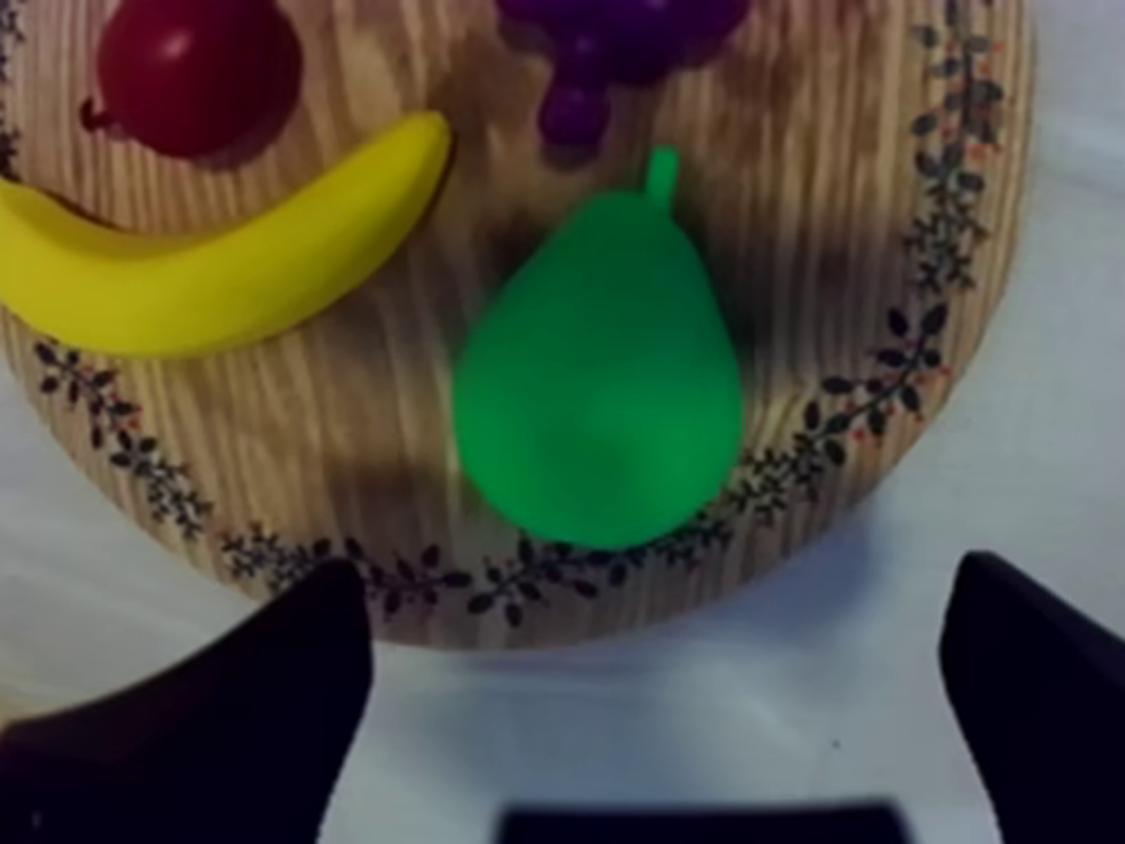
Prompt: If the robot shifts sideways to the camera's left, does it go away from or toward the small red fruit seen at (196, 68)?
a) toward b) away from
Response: a

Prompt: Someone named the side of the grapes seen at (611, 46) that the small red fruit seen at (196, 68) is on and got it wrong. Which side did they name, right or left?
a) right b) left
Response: a

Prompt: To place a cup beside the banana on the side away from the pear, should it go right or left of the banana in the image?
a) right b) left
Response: b

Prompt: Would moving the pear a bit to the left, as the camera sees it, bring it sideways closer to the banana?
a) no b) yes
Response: b

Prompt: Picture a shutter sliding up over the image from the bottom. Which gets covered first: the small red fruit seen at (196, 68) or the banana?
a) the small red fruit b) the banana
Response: b

